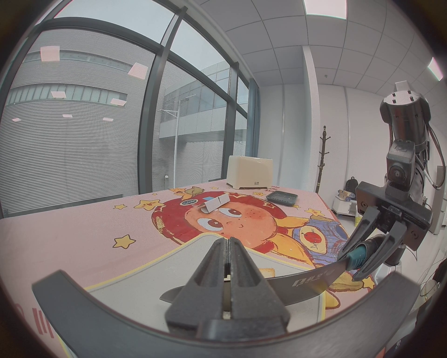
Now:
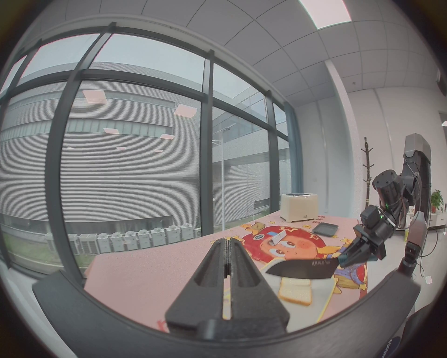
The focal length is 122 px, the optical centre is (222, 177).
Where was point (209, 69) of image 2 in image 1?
[175, 24]
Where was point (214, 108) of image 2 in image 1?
[170, 64]
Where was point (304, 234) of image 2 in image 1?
[256, 201]
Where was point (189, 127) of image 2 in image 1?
[135, 79]
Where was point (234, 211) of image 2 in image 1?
[180, 183]
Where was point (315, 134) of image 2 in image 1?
[275, 116]
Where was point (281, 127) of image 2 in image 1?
[242, 105]
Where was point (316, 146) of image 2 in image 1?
[274, 128]
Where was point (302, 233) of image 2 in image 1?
[252, 200]
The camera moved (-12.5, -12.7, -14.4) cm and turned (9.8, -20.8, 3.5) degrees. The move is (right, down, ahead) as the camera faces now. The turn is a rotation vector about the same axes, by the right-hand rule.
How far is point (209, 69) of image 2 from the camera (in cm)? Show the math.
Same point in image 1: (175, 24)
Lens distortion: too large to triangulate
Depth by eye: about 125.0 cm
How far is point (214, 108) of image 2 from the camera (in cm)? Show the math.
Same point in image 1: (170, 64)
Lens distortion: too large to triangulate
Depth by eye: about 141.9 cm
